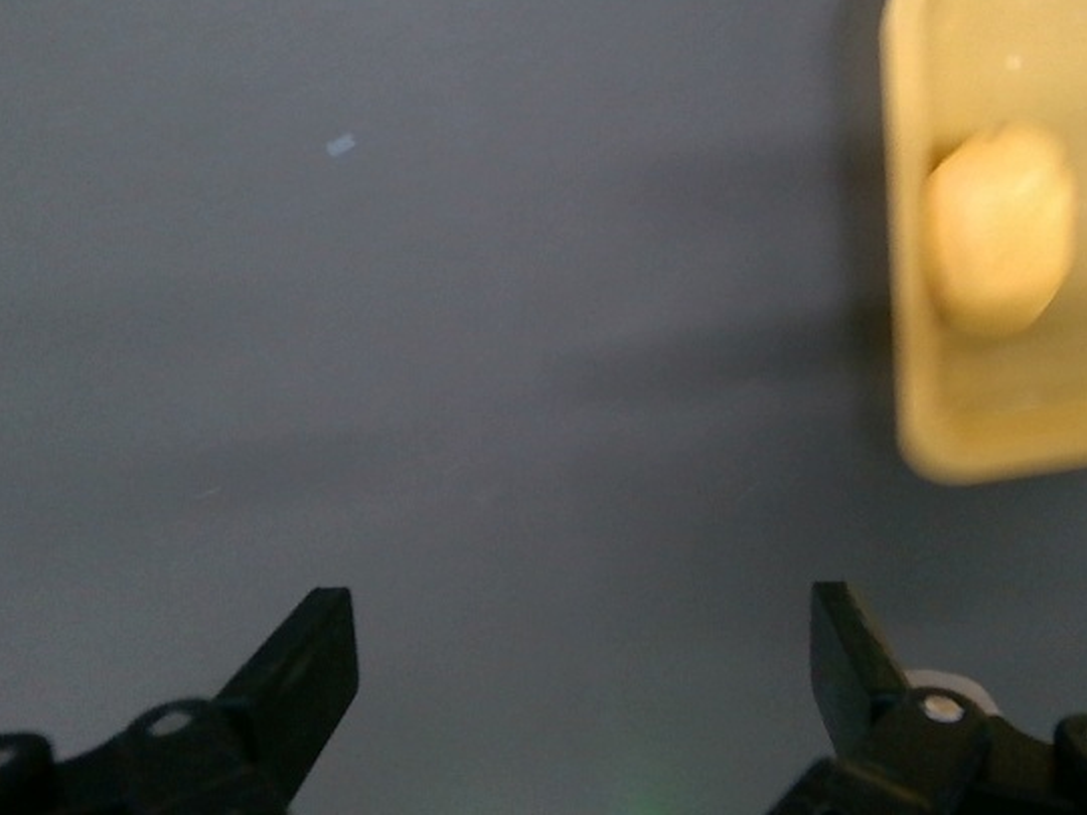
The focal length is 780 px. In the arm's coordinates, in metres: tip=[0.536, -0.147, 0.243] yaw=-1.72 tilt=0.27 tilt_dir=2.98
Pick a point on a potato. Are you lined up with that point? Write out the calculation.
Potato: pixel (1005, 228)
Going straight down, the gripper lands at: (614, 291)
Offset right in the image ≈ 0.171 m
Offset up in the image ≈ 0.042 m
Image right, in the arm's axes = (cos(yaw), sin(yaw)) = (cos(-1.72), sin(-1.72)) = (-0.149, -0.989)
Image up, in the arm's axes = (-sin(yaw), cos(yaw)) = (0.989, -0.149)
Move = offset right × image right + offset up × image up = 0.171 × (-0.149, -0.989) + 0.042 × (0.989, -0.149) = (0.016, -0.175) m
Target = tip + move = (0.536, -0.147) + (0.016, -0.175) = (0.552, -0.322) m
Length of the move = √(0.016² + (-0.175)²) = 0.176 m
Lined up (within 0.02 m)? 0.176 ≥ 0.02, so no
